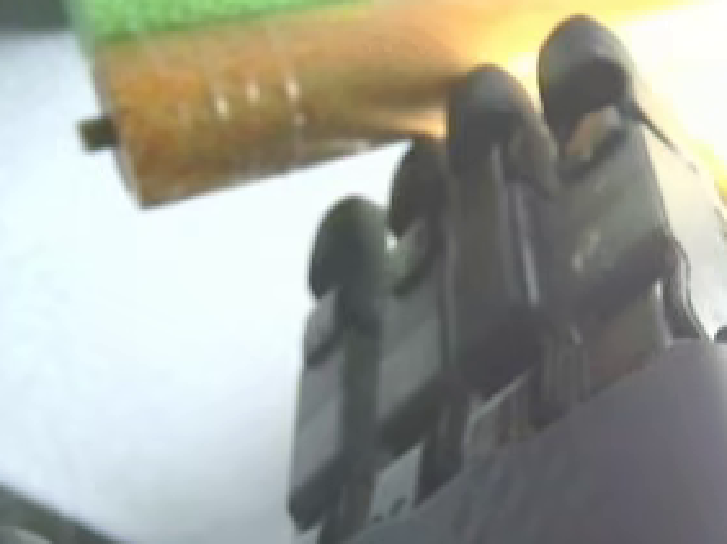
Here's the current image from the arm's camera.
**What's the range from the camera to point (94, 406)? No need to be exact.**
Roughly 31 centimeters from the viewpoint.

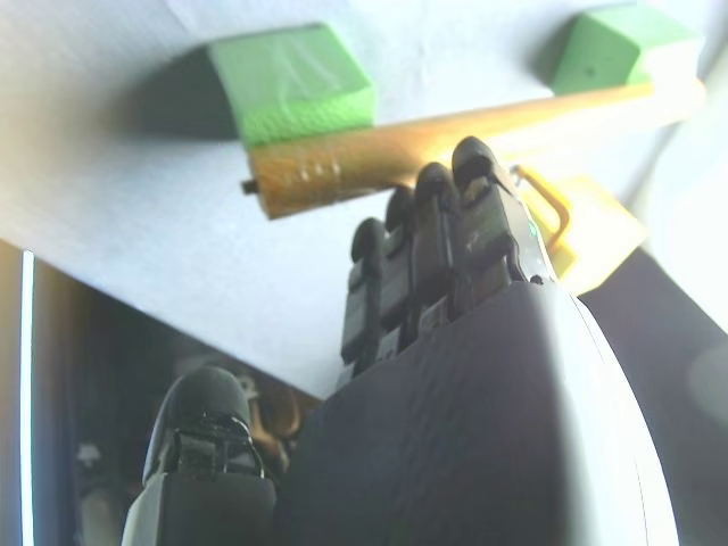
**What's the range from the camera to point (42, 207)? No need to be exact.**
Roughly 17 centimeters from the viewpoint.

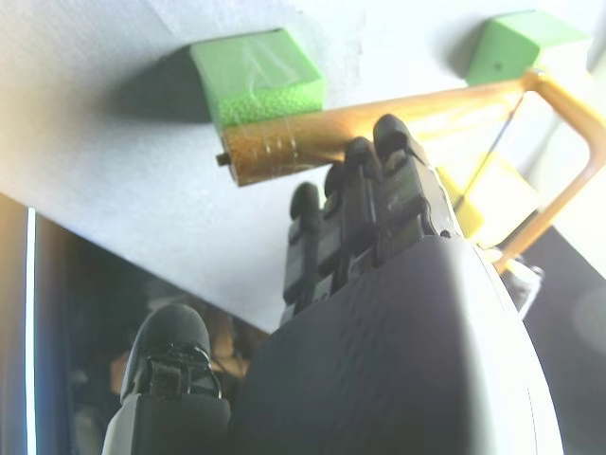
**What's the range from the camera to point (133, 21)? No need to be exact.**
Roughly 14 centimeters from the viewpoint.

